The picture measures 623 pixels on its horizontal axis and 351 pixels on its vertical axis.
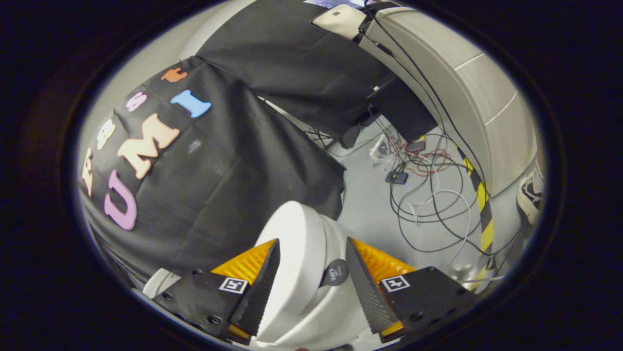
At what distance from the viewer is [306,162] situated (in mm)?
983

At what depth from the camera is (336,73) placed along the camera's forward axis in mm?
808

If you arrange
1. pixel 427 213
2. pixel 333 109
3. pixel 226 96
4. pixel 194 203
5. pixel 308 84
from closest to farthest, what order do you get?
pixel 427 213 < pixel 194 203 < pixel 226 96 < pixel 308 84 < pixel 333 109

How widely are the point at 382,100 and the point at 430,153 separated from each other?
1.059 ft

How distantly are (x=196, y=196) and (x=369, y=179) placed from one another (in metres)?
0.867

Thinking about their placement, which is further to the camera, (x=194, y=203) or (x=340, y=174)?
(x=340, y=174)

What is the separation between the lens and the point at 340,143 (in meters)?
1.301

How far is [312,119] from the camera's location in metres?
1.123

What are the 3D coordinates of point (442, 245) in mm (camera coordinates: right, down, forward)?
(365, 210, 313)

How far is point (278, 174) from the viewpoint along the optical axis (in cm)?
85.3

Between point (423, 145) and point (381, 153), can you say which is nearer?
point (423, 145)

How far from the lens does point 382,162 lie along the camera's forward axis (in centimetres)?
80.2

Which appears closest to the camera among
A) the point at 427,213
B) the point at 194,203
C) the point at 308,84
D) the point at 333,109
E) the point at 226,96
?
the point at 427,213

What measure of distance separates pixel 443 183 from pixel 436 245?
0.794 feet

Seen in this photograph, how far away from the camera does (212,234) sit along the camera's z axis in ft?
1.907

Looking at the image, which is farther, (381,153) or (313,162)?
(313,162)

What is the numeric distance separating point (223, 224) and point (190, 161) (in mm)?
372

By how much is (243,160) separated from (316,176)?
17.63 inches

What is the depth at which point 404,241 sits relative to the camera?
1.457 ft

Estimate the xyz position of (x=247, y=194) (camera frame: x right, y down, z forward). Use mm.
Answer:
(-327, 72, 724)

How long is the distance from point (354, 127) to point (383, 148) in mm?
514

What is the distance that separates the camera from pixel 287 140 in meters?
0.965

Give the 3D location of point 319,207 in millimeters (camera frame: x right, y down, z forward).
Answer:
(25, 175, 939)
